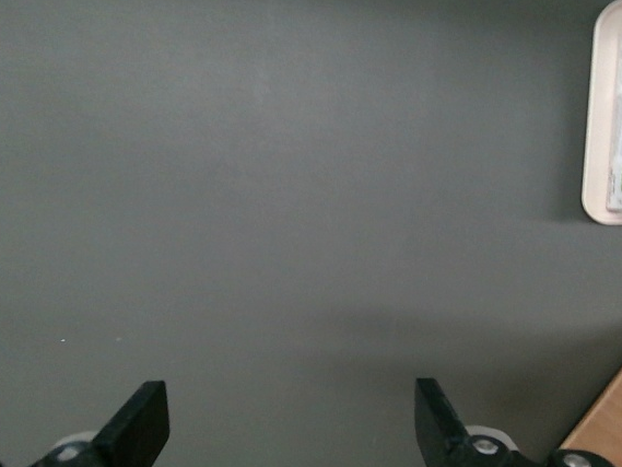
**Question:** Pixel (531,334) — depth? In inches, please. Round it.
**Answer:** Around 22 in.

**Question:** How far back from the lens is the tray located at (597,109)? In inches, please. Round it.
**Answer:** Roughly 20 in.

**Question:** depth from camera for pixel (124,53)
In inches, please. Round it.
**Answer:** 22 in from the camera.

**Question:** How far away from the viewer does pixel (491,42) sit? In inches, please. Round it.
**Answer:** I'd say 21 in.

